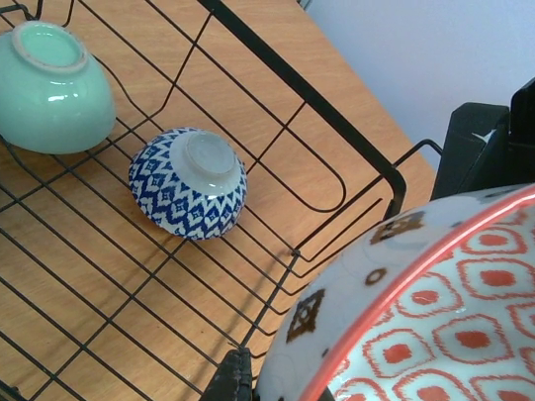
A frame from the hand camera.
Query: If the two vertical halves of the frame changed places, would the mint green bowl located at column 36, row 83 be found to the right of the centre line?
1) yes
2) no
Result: 1
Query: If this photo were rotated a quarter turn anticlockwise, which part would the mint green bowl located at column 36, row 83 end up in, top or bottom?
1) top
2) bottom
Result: 2
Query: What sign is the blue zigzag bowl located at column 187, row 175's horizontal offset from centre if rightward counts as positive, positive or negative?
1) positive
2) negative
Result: 2
